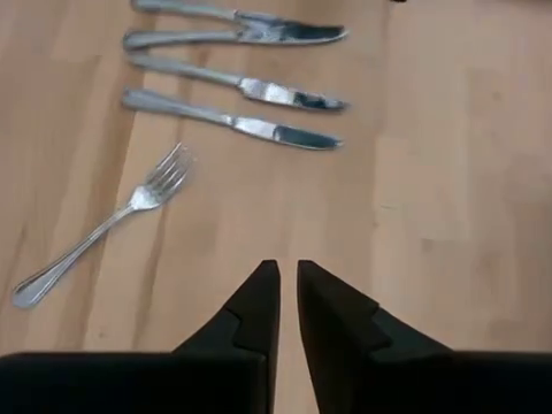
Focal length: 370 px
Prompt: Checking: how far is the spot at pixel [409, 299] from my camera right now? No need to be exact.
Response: Approx. 34 cm.

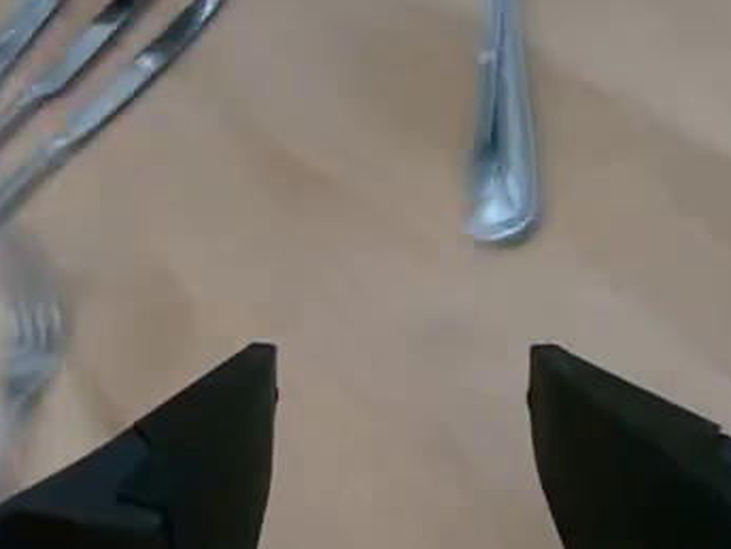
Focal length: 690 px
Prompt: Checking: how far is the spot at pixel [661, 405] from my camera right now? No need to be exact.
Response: Approx. 8 cm.

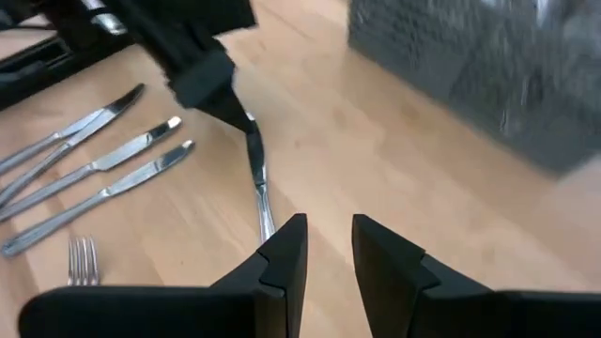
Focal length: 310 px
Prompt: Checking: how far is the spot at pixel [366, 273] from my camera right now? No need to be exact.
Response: Approx. 9 cm.

